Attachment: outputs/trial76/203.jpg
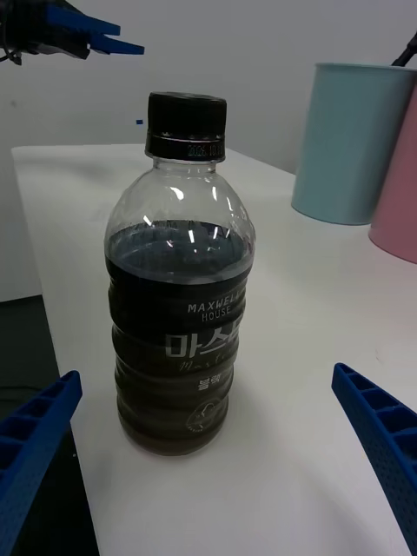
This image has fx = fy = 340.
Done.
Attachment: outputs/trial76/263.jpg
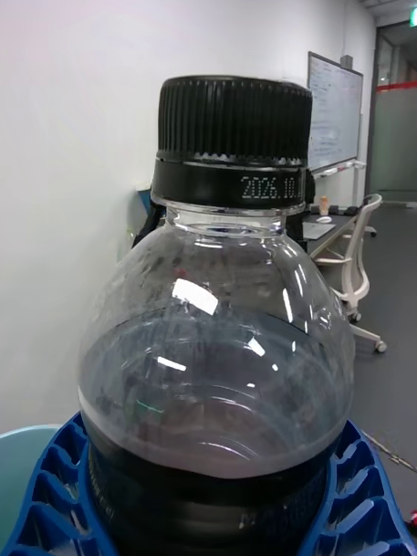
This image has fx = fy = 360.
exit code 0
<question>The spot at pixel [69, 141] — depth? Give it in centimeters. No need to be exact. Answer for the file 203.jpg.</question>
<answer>141cm</answer>
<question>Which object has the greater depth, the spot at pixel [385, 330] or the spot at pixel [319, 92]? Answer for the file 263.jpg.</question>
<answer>The spot at pixel [319, 92]</answer>
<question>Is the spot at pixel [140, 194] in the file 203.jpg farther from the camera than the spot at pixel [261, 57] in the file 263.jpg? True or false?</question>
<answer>False</answer>
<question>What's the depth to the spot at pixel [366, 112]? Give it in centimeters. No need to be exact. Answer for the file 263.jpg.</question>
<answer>555cm</answer>
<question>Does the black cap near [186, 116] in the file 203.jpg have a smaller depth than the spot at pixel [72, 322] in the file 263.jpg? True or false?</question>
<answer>True</answer>
